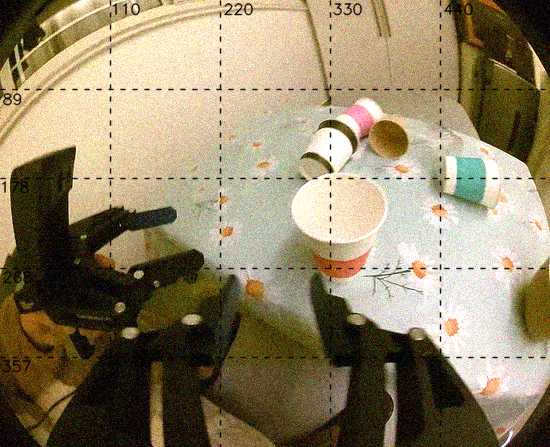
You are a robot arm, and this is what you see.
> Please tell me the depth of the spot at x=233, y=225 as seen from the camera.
30.2 centimeters
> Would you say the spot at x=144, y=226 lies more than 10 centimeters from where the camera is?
yes
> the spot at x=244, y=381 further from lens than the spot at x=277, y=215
yes
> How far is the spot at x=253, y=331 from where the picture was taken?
59.5 centimeters
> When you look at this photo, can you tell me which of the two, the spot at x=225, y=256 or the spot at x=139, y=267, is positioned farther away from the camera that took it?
the spot at x=225, y=256
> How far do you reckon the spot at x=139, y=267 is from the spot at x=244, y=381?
56.7 centimeters
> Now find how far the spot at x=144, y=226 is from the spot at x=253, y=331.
52.0 centimeters
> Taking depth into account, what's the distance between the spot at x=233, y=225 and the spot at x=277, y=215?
6.7 centimeters
